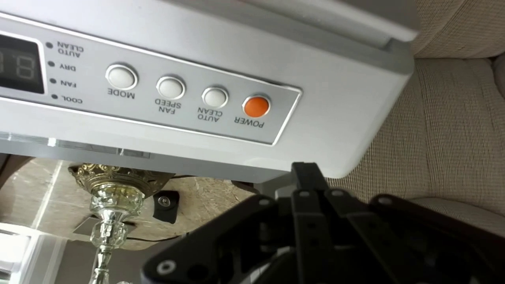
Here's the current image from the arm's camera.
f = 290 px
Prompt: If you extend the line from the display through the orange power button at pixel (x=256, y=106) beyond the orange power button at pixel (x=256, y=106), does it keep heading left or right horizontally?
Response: Right

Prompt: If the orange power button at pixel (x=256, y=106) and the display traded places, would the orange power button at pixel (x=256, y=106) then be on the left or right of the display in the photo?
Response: Left

